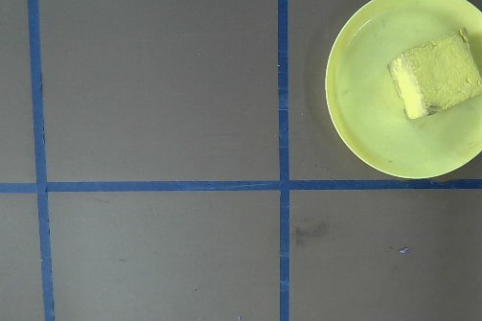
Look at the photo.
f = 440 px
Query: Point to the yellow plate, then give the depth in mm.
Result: x=366, y=95, 447 mm
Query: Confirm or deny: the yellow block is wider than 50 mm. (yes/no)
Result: Yes.
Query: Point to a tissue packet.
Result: No tissue packet visible.
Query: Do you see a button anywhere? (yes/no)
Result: No.
